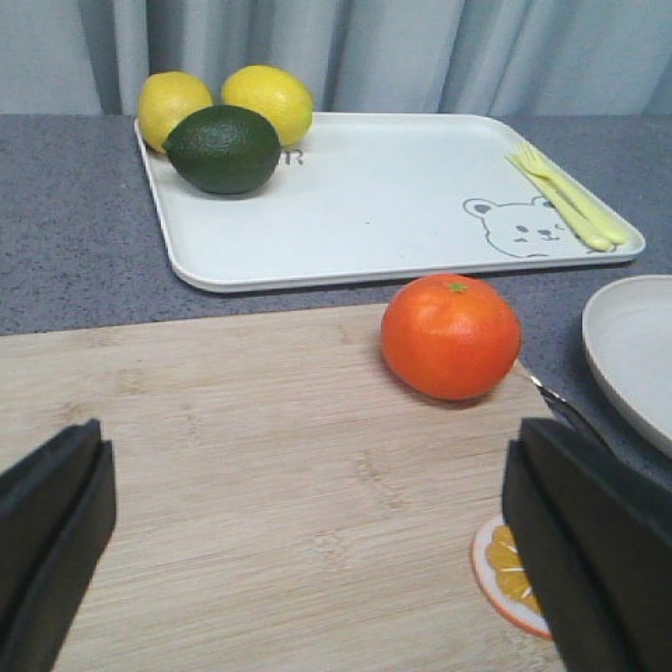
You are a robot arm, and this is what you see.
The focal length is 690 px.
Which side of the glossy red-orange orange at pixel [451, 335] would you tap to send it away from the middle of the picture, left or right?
left

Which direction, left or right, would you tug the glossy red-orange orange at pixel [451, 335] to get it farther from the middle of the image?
right

